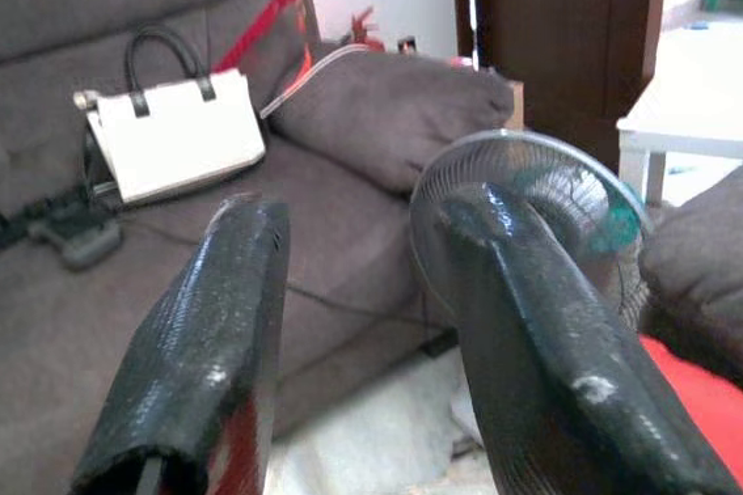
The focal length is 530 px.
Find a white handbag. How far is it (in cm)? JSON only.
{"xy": [169, 139], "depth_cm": 94.0}
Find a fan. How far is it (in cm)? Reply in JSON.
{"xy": [527, 233], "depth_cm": 7.6}
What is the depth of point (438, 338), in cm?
106.6
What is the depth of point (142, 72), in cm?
103.6
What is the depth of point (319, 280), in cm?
77.7
